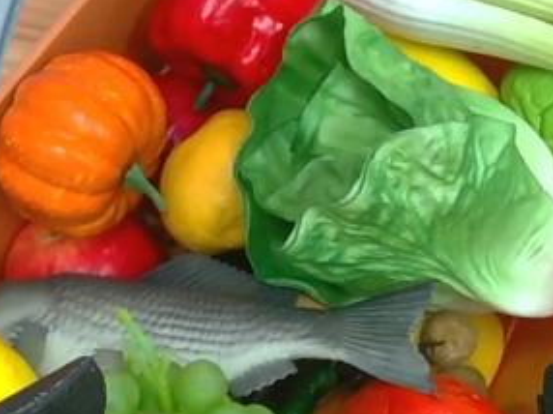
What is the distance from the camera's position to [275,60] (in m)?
0.344

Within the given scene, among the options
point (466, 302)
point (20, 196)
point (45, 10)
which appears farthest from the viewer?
point (45, 10)

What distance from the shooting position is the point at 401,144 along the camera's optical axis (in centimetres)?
26.1

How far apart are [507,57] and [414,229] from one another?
140mm

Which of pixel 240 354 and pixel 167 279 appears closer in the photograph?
pixel 240 354

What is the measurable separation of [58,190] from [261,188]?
0.266 ft

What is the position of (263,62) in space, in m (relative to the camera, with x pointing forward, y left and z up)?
(0.345, 0.005, 0.063)

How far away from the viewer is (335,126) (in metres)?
0.285

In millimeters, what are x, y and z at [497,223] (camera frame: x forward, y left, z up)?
(296, -88, -7)

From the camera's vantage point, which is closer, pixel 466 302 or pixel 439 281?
pixel 439 281

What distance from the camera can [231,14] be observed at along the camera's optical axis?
1.128 ft

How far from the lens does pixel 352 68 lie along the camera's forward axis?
28.2 centimetres

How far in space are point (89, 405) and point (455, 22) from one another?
294 mm

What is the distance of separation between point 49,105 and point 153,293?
0.085 m

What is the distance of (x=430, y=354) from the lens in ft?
1.153

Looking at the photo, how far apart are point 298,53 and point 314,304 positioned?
0.355ft

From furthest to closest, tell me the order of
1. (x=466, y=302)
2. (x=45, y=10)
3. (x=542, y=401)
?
(x=45, y=10) > (x=466, y=302) > (x=542, y=401)

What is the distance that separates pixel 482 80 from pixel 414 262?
144 millimetres

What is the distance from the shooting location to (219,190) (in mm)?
333

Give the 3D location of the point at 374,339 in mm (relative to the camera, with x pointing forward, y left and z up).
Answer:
(286, -38, -51)

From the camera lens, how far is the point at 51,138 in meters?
0.303

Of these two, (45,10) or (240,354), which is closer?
(240,354)

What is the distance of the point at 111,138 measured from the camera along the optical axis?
30.9 centimetres
